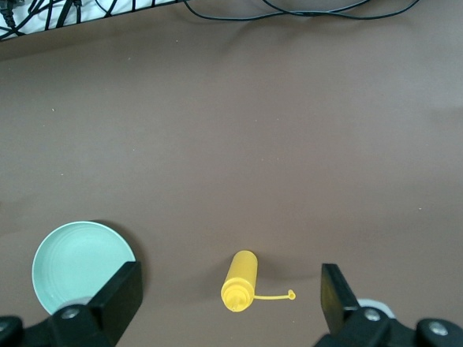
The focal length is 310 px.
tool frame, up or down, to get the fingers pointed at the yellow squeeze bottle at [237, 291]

Down.

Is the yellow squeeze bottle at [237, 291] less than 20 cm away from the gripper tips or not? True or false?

False.

